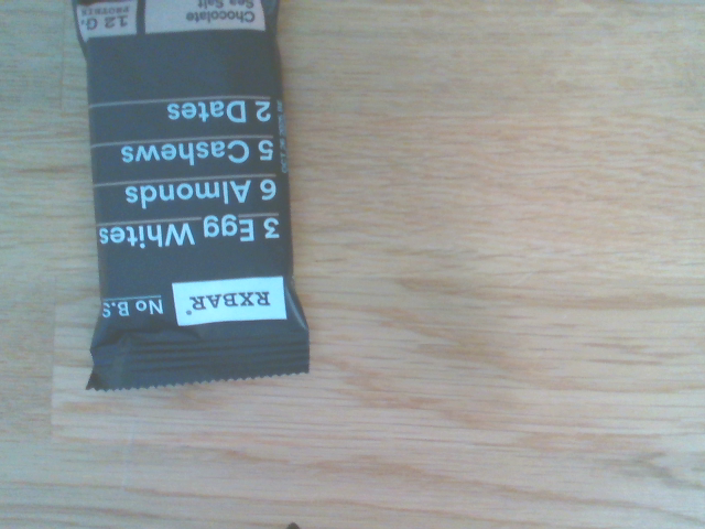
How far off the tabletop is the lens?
about 0.200 m
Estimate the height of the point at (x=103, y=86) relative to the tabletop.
about 0.016 m
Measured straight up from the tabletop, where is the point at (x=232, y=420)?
about 0.000 m
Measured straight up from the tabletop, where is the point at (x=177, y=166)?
about 0.016 m
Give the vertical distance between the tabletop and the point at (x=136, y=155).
about 0.015 m
